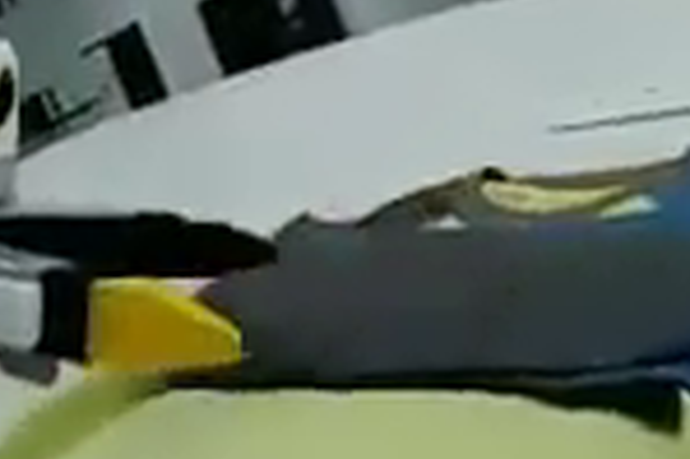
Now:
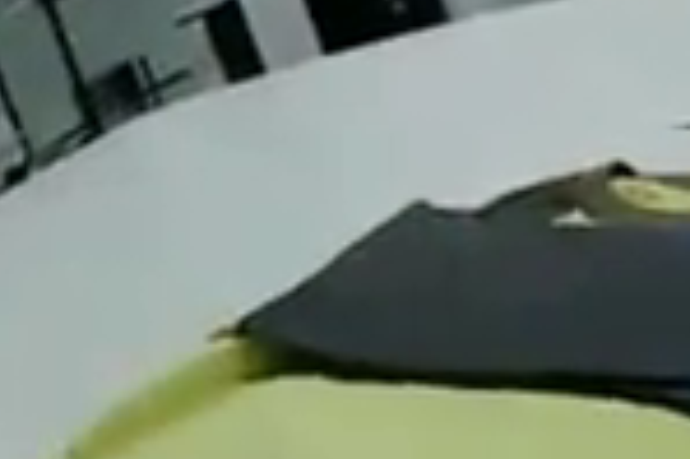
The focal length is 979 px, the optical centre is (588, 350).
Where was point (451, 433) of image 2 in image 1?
[325, 432]
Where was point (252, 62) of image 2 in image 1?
[155, 87]
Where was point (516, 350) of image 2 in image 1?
[385, 350]
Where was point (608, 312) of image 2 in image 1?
[472, 310]
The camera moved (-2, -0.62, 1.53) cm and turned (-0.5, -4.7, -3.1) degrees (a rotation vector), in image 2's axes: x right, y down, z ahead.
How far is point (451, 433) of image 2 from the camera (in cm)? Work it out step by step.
Match in image 1: (325, 432)
Lens distortion: too large to triangulate
Estimated depth ≈ 32.7 cm
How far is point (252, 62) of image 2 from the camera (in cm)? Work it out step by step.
Match in image 1: (155, 87)
Lens distortion: too large to triangulate
Estimated depth ≈ 328.2 cm
